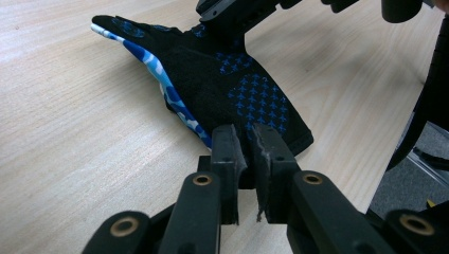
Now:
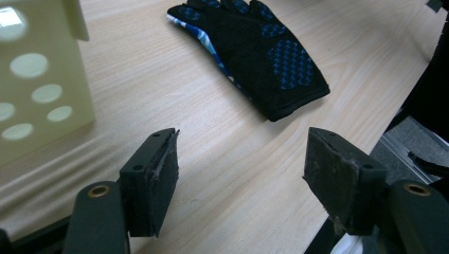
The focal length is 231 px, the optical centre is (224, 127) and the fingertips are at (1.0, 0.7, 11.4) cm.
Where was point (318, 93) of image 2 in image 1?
[297, 147]
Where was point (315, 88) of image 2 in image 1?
[292, 140]
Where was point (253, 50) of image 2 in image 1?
[213, 89]
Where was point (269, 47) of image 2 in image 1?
[230, 86]
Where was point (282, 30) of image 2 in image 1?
[248, 61]
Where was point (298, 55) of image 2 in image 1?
[268, 95]
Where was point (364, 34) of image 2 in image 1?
[348, 46]
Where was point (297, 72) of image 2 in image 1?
[267, 120]
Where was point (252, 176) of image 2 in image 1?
out of view
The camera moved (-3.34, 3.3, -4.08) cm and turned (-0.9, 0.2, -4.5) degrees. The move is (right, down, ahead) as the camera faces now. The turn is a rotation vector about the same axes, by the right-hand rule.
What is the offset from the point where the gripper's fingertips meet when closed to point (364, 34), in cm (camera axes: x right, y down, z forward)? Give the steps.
In image 1: (348, 46)
Lens distortion: small
Corrected for the turn = (348, 46) rotated by (0.9, -0.2, 4.5) degrees = (354, 52)
Disparity in y = 52 - 34 = 18 px
Pixels from centre = 52 - 127 = -75 px
Depth = (focal length × move down - pixels from centre × move ahead) / disparity = (231 × 3.3 - (-75) × (-4.08)) / 18 = (762.3 - 306) / 18 = 456.3 / 18 = 25.4 cm
Right of the camera ≈ 15.6 cm
Down from the camera ≈ -10.3 cm
Offset = (right, down, depth) - fingertips = (15.6, -10.3, 25.4) - (1.0, 0.7, 11.4) = (14.6, -11.0, 14.0) cm
Between the fingers? no
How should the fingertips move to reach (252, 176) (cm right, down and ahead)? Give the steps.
In image 1: out of view, so can't triangulate
Depth by eye ≈ 13.4 cm
Right of the camera = (x - centre x) × depth / focal length = (252 - 224) × 13.4 / 231 = 1.6 cm
Down from the camera = (y - centre y) × depth / focal length = (176 - 127) × 13.4 / 231 = 2.8 cm
Offset = (right, down, depth) - fingertips = (1.6, 2.8, 13.4) - (1.0, 0.7, 11.4) = (0.6, 2.1, 2.0) cm
Between the fingers? no
